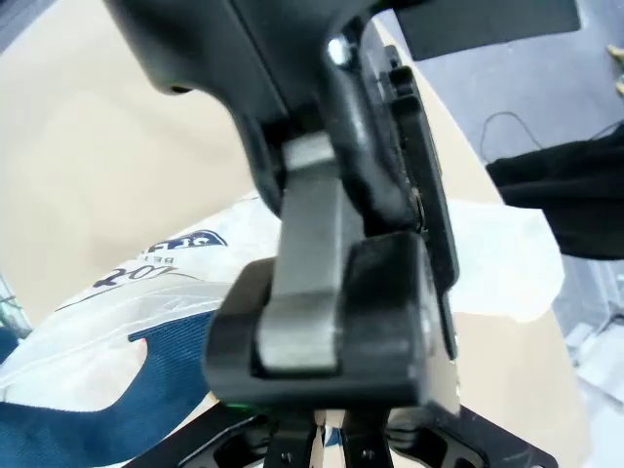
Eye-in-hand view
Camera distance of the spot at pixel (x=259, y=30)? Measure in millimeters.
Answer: 52
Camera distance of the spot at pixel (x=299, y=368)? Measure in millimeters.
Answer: 57
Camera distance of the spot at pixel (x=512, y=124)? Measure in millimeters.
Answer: 1279
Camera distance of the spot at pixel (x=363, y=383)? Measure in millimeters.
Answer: 54
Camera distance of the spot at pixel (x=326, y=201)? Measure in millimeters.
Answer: 67
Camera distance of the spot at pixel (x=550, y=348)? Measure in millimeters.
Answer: 347
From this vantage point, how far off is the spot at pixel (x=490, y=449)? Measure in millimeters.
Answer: 66
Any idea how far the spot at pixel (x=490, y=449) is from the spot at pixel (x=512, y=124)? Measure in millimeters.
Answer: 1541
